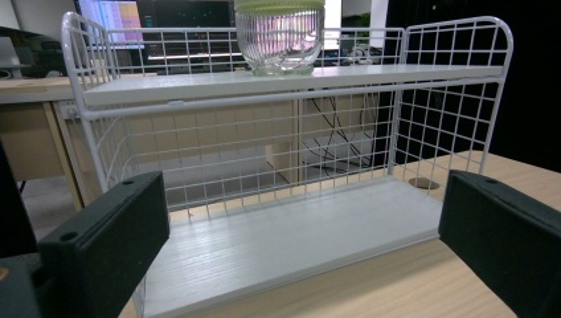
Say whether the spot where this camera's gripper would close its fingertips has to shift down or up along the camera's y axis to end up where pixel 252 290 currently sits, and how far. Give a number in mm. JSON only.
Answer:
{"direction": "down", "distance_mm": 122}

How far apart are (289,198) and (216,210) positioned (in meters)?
0.111

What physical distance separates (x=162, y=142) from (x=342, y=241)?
1331mm

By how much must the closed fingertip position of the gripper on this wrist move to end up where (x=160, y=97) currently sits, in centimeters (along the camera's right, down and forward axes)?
(-9.2, -5.0, 8.3)

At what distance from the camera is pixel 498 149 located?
111.3 centimetres

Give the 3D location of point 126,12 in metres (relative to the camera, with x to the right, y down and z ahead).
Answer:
(-1.872, -1.779, 3.458)

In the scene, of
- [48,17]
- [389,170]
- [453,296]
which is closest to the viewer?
[453,296]

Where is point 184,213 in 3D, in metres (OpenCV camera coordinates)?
(-0.139, 0.079, 0.416)

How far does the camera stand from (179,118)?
1.460 metres

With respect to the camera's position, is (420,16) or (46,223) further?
(46,223)

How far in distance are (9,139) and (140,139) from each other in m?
0.507

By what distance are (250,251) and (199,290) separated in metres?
0.074

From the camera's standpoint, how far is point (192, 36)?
166.7 cm

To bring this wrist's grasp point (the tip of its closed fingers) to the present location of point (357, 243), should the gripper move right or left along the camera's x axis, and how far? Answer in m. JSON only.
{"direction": "right", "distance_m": 0.082}

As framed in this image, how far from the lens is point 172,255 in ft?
1.083

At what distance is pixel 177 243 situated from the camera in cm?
35.1

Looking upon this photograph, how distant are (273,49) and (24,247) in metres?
1.314

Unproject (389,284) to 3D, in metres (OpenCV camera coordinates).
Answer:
(0.111, 0.128, 0.292)

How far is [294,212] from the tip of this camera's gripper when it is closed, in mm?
304

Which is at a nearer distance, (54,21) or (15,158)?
(15,158)

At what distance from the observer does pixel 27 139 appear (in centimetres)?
124.4

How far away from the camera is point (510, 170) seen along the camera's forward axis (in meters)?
0.545

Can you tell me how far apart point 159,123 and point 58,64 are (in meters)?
4.570

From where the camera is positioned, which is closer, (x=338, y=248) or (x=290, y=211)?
(x=338, y=248)

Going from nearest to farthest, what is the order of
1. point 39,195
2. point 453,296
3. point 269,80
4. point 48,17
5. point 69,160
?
1. point 269,80
2. point 453,296
3. point 69,160
4. point 39,195
5. point 48,17

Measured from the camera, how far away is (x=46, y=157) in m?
1.294

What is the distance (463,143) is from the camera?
4.050ft
